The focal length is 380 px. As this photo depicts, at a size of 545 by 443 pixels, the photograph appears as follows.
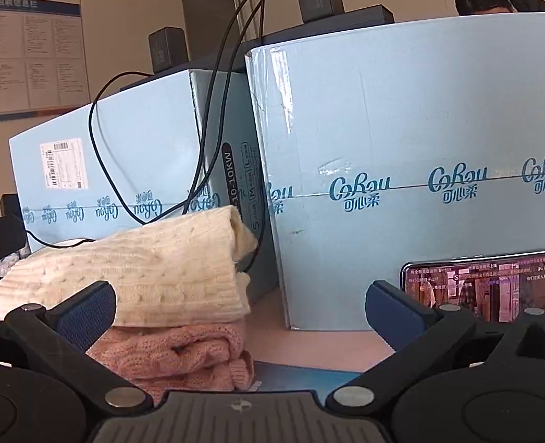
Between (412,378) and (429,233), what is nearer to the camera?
(412,378)

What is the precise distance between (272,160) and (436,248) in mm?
167

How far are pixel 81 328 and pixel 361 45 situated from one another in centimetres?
29.6

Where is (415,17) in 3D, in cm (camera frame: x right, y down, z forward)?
(145.8, -197.1, 329.1)

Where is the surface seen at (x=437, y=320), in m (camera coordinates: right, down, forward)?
(0.043, 0.026, 0.092)

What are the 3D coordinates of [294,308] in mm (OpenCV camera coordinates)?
(22, 87, 381)

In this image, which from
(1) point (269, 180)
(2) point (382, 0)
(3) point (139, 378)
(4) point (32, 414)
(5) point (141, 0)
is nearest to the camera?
(4) point (32, 414)

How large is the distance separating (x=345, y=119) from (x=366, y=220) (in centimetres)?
8.9

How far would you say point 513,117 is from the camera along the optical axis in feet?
0.90

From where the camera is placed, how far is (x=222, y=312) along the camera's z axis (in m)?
0.28

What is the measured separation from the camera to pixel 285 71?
1.057 ft

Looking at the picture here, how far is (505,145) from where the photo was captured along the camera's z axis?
282 millimetres

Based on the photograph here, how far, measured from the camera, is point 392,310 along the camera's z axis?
0.373 ft

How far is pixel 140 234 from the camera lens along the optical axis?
1.200ft

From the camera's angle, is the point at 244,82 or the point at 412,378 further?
the point at 244,82

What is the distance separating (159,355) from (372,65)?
282mm

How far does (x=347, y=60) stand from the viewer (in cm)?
30.5

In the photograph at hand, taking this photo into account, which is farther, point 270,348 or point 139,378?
point 270,348

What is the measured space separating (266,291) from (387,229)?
0.672ft

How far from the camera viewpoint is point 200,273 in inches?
11.38

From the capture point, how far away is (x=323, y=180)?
0.34m

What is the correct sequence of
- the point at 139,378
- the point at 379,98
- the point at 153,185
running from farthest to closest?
the point at 153,185, the point at 379,98, the point at 139,378

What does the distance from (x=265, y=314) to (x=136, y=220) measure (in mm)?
189
